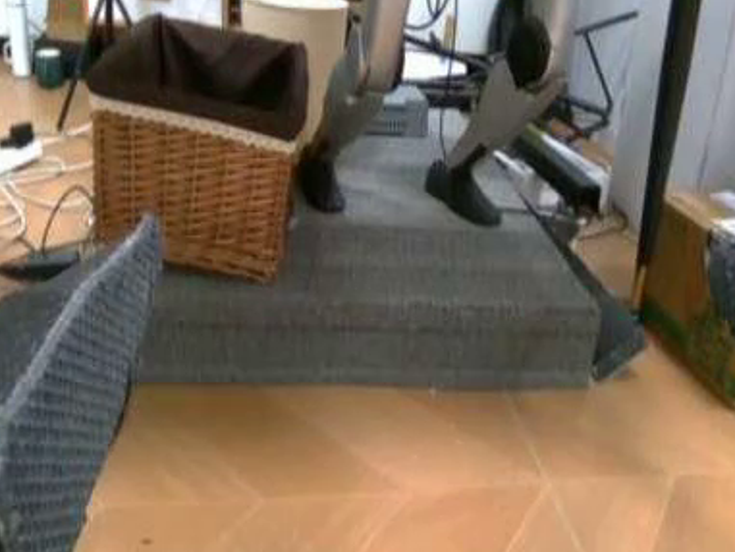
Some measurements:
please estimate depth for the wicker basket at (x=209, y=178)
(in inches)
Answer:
About 37.6 inches from the camera.
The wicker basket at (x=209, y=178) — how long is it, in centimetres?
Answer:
My estimate is 29.1 centimetres.
